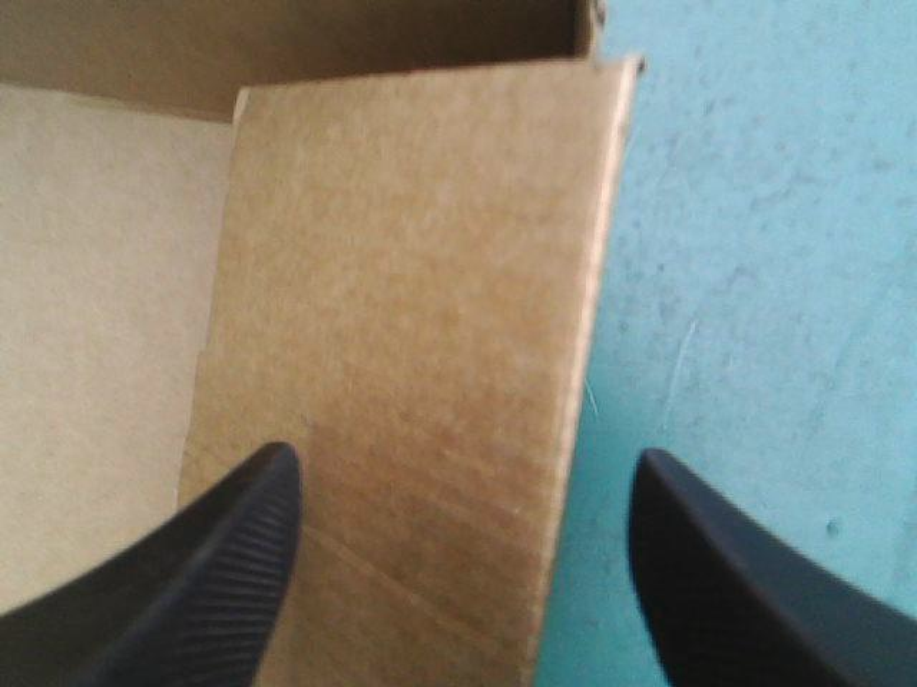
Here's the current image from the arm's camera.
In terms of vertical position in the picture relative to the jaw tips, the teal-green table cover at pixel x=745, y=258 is further up.
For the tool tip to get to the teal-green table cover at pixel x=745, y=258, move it 8.3 cm to the right, 1.4 cm up and 9.6 cm forward.
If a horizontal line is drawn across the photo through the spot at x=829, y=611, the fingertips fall above it.
